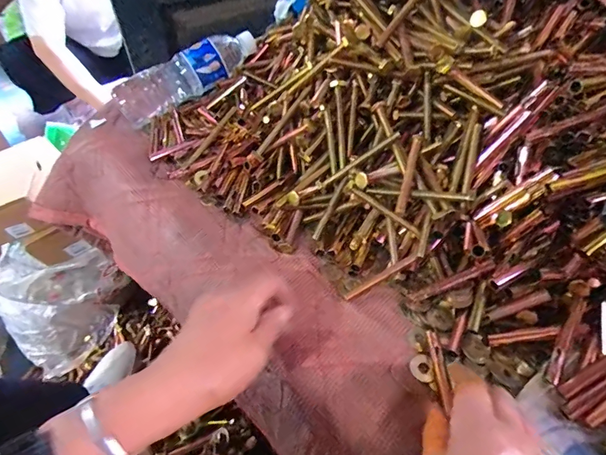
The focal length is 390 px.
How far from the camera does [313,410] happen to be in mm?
323

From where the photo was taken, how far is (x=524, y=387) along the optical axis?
1.071 feet

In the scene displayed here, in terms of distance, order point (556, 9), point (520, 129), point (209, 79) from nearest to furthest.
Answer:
point (520, 129), point (556, 9), point (209, 79)

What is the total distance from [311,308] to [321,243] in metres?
0.080

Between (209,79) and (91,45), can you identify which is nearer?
(209,79)

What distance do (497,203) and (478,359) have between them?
156 mm

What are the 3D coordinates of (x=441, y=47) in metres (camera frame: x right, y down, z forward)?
(0.141, -0.184, 0.393)

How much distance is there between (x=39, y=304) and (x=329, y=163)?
24.63 inches

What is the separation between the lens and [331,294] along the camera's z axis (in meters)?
0.391

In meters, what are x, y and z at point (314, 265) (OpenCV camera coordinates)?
(0.012, 0.041, 0.414)

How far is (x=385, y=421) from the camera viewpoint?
1.008ft

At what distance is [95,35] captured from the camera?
1064 millimetres

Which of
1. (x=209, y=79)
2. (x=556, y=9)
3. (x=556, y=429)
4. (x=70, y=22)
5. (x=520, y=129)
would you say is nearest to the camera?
(x=556, y=429)

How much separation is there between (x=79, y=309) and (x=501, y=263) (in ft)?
2.429

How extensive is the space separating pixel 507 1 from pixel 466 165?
0.216 meters

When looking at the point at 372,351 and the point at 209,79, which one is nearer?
the point at 372,351

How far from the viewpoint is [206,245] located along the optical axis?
0.426 m

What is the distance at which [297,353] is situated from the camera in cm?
34.5

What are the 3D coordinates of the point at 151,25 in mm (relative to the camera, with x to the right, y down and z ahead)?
(-271, -359, 686)

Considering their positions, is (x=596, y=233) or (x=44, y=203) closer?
(x=596, y=233)

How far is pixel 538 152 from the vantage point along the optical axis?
1.259 ft

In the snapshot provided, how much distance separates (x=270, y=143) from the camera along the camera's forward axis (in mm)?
466

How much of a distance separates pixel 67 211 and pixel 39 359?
362 millimetres
